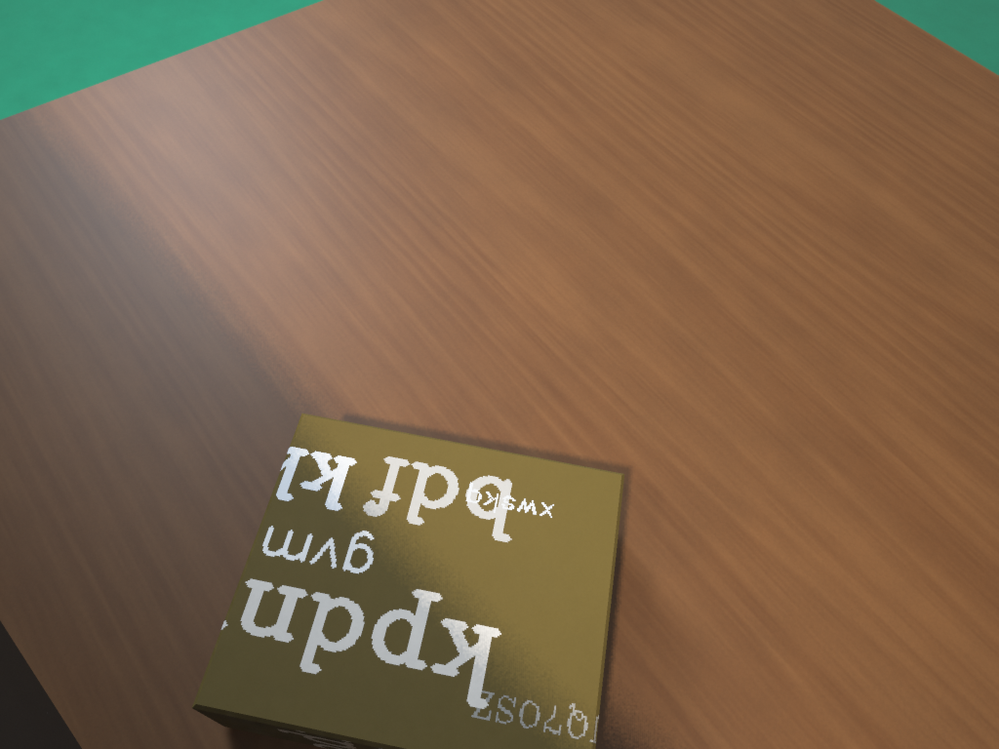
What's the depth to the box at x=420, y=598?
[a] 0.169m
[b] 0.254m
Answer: [a]
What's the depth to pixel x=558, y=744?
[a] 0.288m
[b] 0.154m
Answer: [b]
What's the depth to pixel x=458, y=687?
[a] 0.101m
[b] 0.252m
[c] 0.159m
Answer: [c]
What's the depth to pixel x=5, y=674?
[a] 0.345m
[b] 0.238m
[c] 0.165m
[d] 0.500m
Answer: [c]
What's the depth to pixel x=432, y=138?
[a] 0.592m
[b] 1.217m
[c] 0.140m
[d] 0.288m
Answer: [d]
